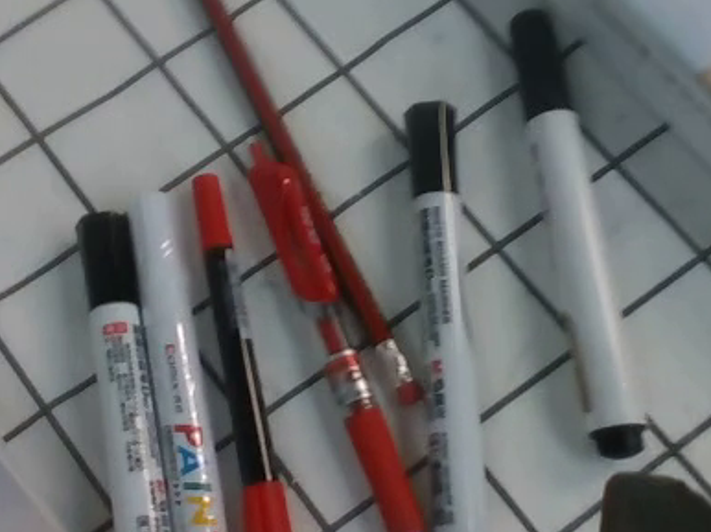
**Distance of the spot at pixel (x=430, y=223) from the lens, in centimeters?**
33.9

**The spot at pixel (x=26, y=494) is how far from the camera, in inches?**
12.6

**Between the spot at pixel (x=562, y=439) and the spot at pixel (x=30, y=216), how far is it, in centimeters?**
18.0

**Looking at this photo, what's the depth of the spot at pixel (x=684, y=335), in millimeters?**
341

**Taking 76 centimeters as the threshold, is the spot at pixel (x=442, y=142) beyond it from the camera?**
no

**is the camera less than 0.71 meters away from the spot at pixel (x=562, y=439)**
yes

